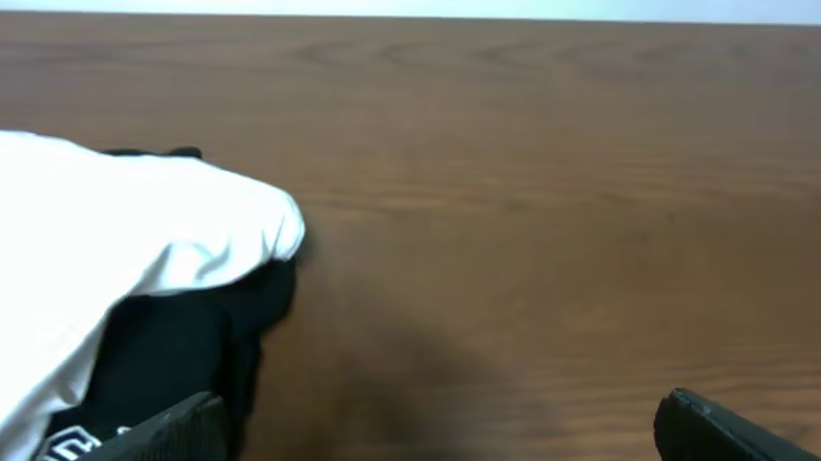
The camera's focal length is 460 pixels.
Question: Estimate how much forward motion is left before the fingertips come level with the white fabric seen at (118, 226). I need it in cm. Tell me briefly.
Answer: The white fabric seen at (118, 226): 10.7 cm.

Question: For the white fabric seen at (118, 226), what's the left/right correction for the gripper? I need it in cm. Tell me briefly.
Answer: 13.8 cm to the left, more or less.

